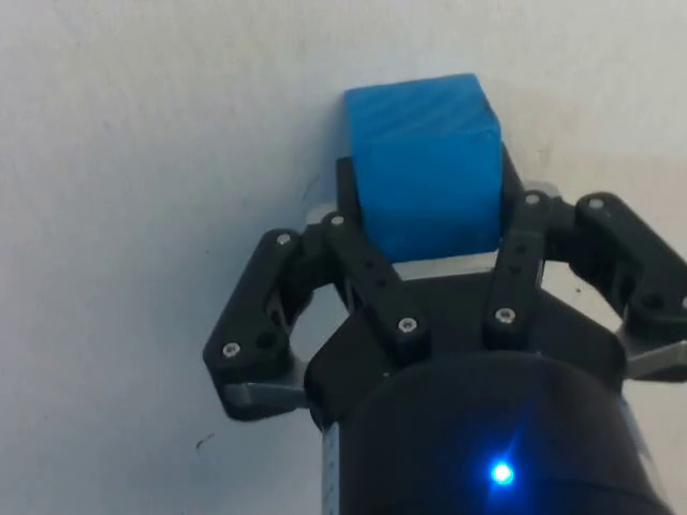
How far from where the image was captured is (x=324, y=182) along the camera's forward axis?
0.274 m

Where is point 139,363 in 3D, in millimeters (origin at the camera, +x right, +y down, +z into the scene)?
(-104, 48, 331)

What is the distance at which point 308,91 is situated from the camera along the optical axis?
25.1cm

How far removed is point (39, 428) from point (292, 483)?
144 mm

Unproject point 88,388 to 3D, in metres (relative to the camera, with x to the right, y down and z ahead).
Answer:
(-0.133, 0.062, 0.340)

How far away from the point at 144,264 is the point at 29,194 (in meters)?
0.054

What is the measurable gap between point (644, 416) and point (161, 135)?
0.293 metres

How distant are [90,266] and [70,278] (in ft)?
0.040

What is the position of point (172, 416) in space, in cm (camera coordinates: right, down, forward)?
(-9.4, 8.0, 35.4)

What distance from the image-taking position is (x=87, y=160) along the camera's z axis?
0.265 m

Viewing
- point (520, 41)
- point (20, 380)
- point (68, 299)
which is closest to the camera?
point (520, 41)

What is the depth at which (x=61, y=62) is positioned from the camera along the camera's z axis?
9.54 inches

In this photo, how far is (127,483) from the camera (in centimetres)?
38.6

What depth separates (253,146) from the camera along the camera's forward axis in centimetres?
26.4

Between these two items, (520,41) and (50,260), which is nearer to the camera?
(520,41)

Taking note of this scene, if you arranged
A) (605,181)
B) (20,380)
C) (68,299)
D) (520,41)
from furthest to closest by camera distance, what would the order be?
(20,380) > (68,299) > (605,181) > (520,41)

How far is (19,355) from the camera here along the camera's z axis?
12.81 inches

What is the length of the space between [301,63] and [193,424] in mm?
208

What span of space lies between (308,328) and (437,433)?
215 millimetres

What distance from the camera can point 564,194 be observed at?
280 mm

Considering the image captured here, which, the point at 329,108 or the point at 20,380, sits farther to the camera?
the point at 20,380

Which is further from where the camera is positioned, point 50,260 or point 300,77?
point 50,260

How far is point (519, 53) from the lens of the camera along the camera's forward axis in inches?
9.64
